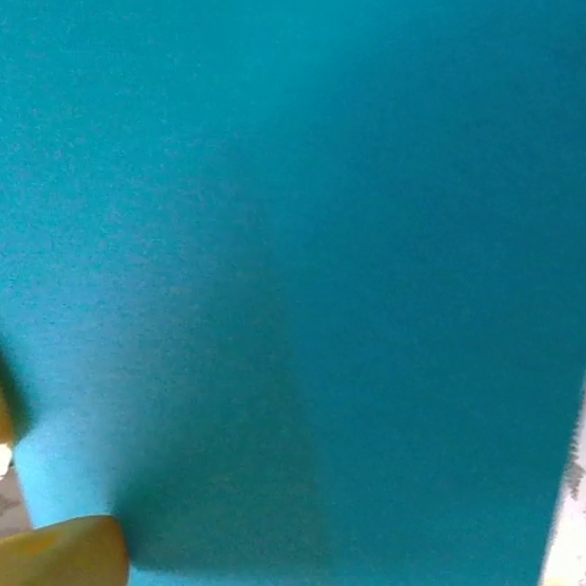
Prompt: quick check: the teal paper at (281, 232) left or right of the tool tip
A. right B. left
Response: B

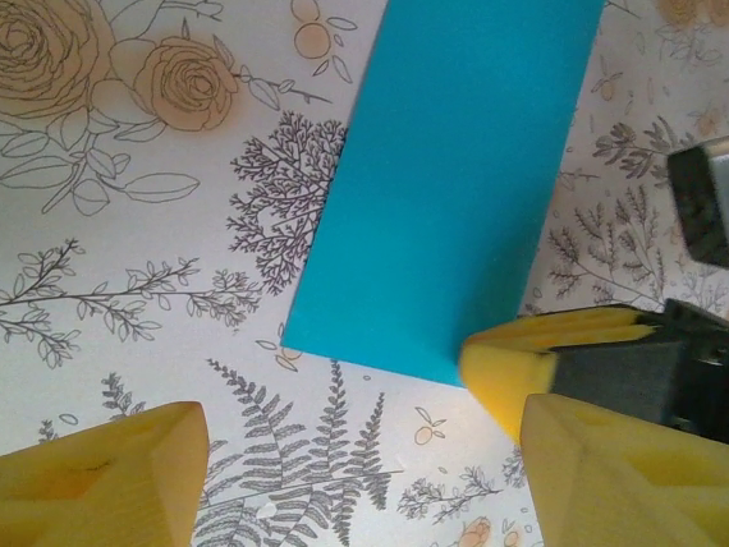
Prompt: quick check: the teal paper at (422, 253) left or right of the tool tip
A. left B. right
Response: B

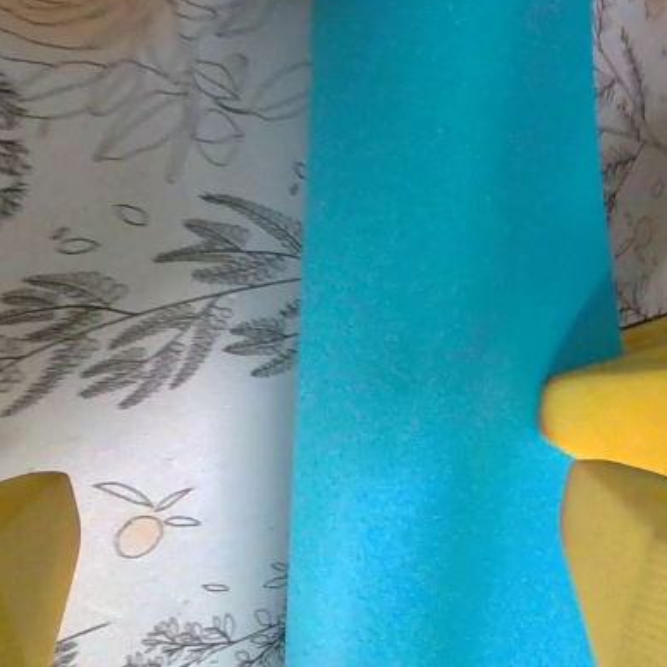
Prompt: quick check: the teal paper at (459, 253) left or right of the tool tip
A. left B. right
Response: B

